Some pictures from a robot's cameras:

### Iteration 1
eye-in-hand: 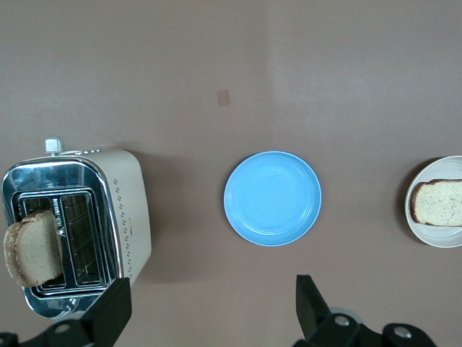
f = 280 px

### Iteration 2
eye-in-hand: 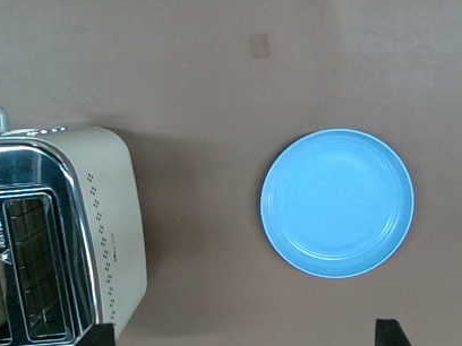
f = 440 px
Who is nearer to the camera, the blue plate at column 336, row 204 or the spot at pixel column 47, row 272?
spot at pixel column 47, row 272

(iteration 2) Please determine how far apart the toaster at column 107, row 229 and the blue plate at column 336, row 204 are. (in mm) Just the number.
287

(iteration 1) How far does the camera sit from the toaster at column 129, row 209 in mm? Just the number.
463

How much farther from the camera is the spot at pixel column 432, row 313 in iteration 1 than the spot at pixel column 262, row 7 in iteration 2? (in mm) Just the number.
103

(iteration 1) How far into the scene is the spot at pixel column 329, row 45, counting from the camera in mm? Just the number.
543

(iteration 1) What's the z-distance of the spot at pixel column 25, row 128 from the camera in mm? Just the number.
552

